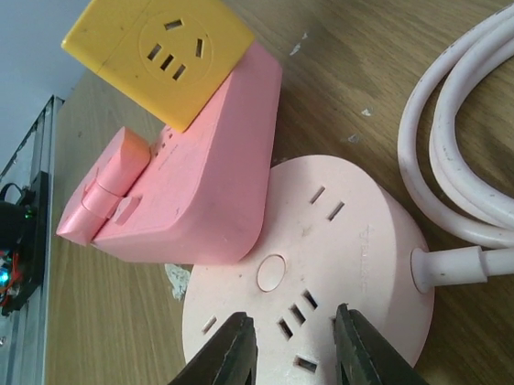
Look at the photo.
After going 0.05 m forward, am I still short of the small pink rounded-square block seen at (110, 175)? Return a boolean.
true
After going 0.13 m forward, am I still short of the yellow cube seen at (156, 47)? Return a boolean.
false
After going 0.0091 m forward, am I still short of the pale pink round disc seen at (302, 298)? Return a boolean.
true
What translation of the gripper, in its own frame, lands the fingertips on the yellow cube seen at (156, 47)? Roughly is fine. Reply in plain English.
In the end effector's own frame, reaching the yellow cube seen at (156, 47) takes a move of 6 cm to the left, 7 cm up and 9 cm forward.
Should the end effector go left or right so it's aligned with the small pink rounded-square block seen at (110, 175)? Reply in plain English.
Aligning the TCP with the small pink rounded-square block seen at (110, 175) requires a shift to the left.
